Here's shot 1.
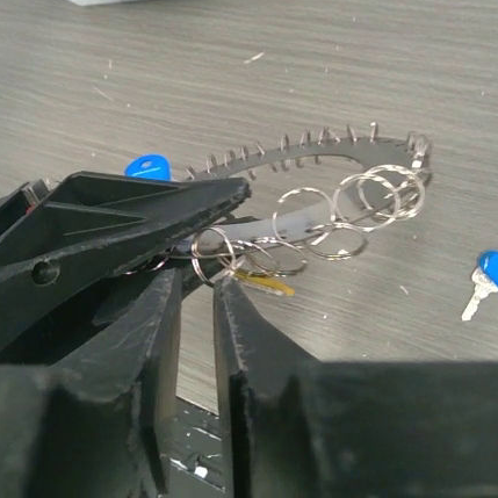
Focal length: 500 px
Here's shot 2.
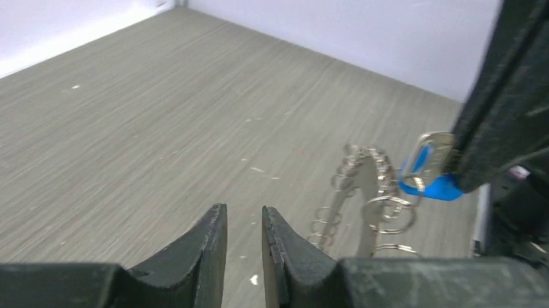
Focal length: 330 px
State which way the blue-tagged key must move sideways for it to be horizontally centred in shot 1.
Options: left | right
right
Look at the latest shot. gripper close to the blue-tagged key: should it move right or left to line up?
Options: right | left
right
